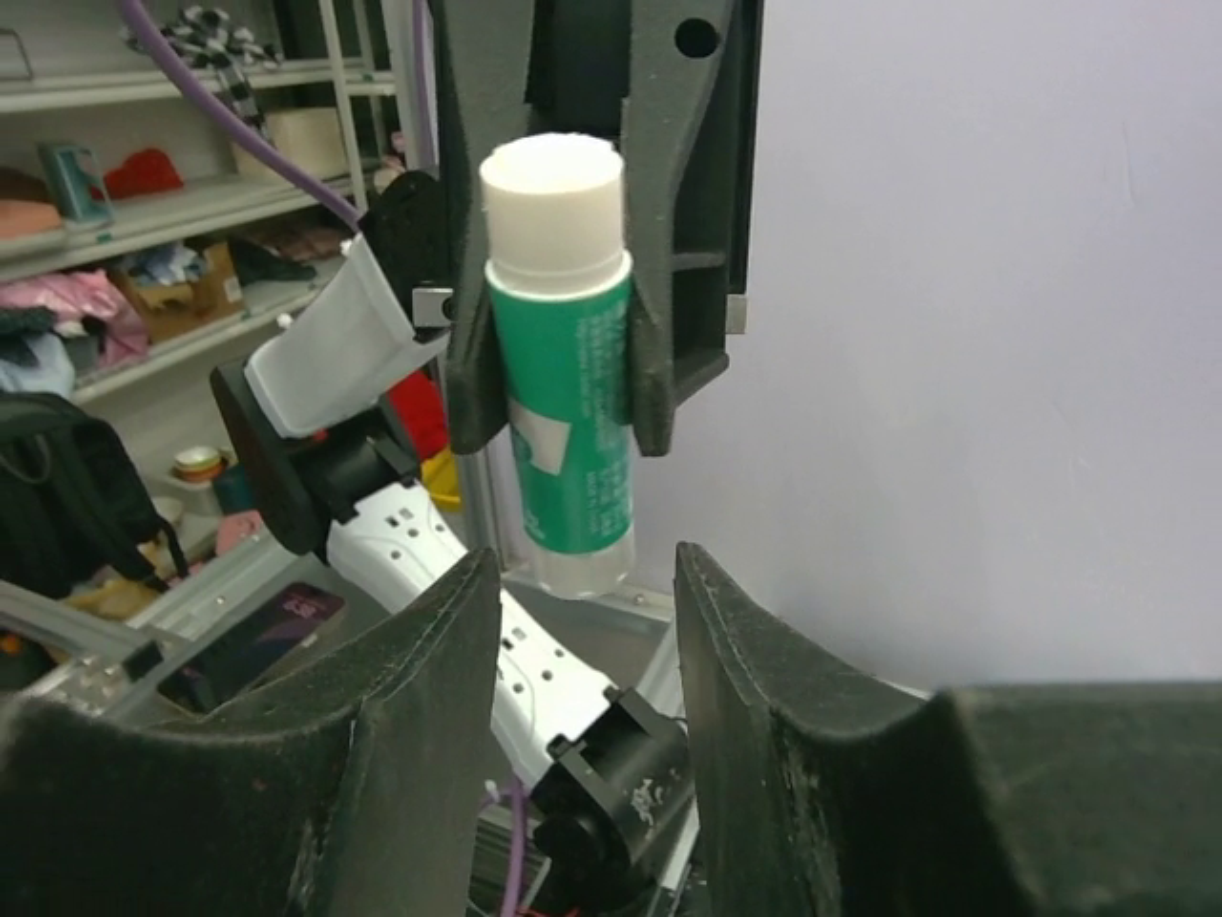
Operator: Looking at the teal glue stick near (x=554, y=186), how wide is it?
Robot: 0.6 in.
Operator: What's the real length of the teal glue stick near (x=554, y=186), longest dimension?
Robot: 2.8 in.
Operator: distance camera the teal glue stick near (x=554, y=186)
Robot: 3.4 in.
